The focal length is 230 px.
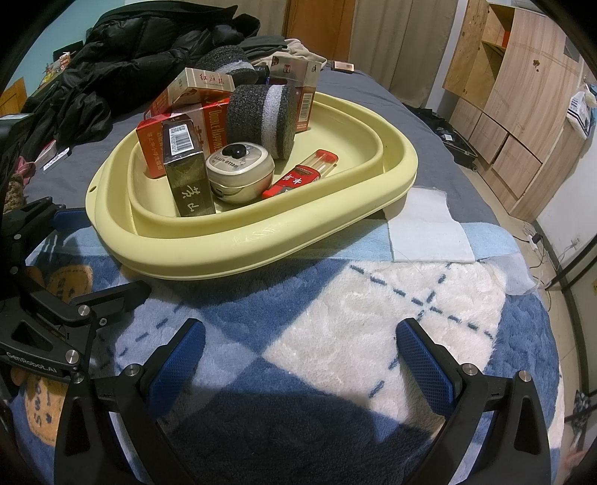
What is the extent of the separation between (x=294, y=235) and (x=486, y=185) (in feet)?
6.034

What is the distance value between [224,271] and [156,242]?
0.036m

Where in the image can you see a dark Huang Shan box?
(188, 175)

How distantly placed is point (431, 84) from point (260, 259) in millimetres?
2267

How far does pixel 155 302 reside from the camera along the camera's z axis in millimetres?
115

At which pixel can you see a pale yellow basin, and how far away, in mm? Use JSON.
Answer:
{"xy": [261, 243], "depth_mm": 97}

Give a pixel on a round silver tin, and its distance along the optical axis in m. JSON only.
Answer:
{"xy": [239, 172], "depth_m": 0.129}

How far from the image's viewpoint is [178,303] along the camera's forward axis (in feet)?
0.382

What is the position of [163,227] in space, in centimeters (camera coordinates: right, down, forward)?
(-7.6, -1.6, 11.2)

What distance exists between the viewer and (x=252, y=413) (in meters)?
0.086

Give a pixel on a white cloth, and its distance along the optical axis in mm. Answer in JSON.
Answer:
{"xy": [429, 231], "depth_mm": 151}

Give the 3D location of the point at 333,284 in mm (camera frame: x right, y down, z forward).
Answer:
(19, 16, 127)

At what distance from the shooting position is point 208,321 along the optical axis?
11.3 cm

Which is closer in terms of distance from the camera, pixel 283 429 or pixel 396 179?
pixel 283 429

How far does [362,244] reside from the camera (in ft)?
0.470

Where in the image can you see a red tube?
(302,175)

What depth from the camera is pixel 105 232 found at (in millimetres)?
96

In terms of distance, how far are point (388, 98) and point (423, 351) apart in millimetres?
456

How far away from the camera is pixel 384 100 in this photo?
0.336 metres

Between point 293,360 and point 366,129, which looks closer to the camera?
point 293,360

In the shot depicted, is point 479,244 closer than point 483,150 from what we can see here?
Yes

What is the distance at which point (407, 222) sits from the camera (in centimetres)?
15.6
